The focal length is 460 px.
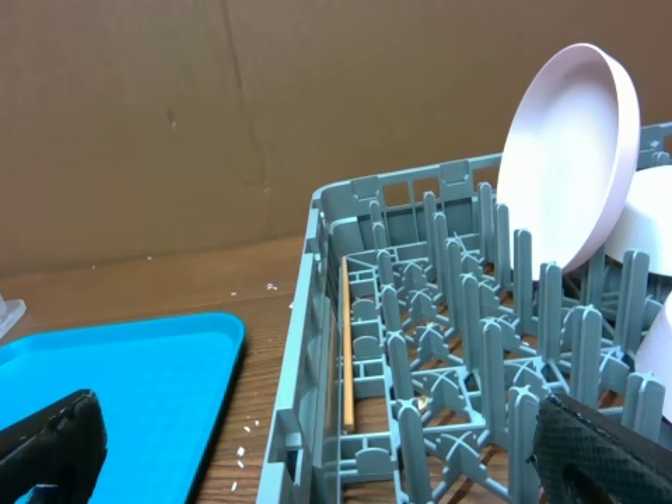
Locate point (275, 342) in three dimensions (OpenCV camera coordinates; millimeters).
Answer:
(-59, 86, 432)

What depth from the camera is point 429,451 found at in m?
0.27

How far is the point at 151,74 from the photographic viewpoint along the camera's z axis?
1.825 feet

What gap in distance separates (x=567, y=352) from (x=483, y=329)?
120 mm

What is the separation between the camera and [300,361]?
0.793 feet

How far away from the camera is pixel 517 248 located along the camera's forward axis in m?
0.35

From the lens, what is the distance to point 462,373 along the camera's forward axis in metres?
0.33

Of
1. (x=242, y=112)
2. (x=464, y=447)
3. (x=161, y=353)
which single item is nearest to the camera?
(x=464, y=447)

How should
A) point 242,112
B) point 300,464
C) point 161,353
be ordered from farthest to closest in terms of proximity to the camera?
point 242,112, point 161,353, point 300,464

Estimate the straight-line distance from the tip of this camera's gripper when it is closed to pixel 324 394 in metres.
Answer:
0.19

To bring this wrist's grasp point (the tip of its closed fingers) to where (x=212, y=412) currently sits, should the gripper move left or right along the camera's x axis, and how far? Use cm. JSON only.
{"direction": "left", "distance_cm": 9.1}

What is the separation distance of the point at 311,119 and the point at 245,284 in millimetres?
223

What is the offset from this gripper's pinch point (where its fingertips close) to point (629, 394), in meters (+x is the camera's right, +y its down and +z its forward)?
(0.133, 0.028, 0.110)

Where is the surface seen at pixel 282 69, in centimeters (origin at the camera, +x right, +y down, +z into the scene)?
(-6.6, -22.2, 54.6)

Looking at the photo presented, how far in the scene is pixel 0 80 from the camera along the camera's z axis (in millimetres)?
571

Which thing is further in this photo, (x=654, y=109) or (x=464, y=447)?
(x=654, y=109)

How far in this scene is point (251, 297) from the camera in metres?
0.52

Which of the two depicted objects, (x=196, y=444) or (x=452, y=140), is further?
(x=452, y=140)

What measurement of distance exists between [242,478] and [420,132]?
1.448ft

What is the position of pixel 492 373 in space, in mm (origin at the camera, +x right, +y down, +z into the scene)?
(89, 69, 263)

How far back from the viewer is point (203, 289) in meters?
0.56

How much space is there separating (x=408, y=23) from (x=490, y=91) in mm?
128

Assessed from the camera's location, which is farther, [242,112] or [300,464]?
[242,112]

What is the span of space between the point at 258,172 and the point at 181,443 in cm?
37.4

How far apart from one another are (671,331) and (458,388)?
0.12 metres

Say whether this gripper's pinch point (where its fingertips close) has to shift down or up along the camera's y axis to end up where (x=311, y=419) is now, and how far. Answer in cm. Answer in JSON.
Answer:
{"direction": "down", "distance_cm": 5.4}

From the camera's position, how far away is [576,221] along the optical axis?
35.3 centimetres
